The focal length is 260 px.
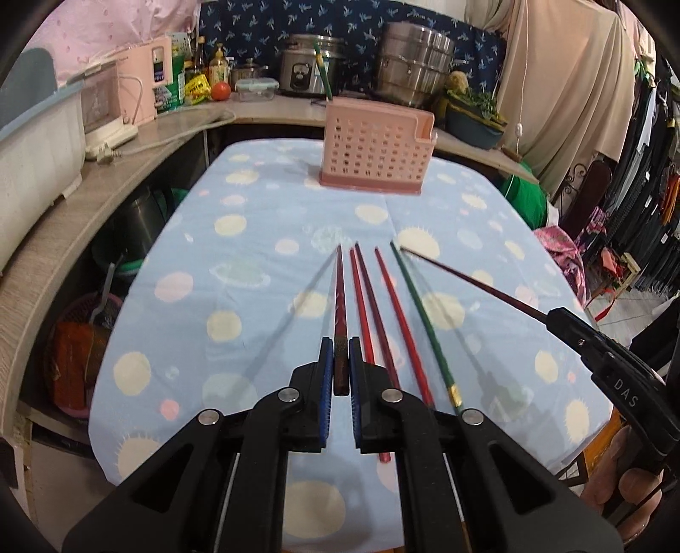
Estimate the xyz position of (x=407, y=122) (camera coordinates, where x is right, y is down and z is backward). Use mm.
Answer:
(102, -236, -344)

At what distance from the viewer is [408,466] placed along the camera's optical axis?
0.149 feet

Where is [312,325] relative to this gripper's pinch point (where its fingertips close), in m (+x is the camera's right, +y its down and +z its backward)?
(-0.027, 0.013, -0.115)

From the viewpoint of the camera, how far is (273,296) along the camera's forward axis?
0.860 ft

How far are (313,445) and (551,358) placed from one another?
340 mm

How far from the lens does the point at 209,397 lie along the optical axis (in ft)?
0.600

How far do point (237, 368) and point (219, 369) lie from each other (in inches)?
0.67

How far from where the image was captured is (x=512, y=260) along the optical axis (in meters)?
0.362

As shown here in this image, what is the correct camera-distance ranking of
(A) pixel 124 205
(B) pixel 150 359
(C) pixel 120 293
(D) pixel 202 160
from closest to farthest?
(B) pixel 150 359
(A) pixel 124 205
(C) pixel 120 293
(D) pixel 202 160

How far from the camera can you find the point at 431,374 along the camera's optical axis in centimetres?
22.5

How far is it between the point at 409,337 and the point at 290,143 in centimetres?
51.3

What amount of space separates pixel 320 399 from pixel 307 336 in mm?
168

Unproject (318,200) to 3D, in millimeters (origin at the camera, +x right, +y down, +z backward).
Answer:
(-35, -115, -390)

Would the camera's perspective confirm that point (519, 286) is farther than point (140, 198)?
No

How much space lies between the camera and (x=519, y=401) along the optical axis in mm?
206

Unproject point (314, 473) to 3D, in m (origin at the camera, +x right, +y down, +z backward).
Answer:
(-0.020, 0.150, -0.156)

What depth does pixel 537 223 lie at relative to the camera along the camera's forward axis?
0.896 meters

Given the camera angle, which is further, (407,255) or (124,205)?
(124,205)

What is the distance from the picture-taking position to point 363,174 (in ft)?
1.347

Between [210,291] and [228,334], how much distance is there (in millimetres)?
58

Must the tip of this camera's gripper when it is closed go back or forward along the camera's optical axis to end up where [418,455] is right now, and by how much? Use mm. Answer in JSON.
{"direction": "back", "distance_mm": 83}

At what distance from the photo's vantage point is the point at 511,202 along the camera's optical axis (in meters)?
0.888

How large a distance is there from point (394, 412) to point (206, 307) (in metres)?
0.231

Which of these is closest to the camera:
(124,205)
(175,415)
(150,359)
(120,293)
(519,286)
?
(175,415)

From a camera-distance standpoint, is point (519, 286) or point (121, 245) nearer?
point (519, 286)

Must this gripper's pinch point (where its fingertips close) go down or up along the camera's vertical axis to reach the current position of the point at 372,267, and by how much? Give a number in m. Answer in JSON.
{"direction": "up", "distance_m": 0.045}

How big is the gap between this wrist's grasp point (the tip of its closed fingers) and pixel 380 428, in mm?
69
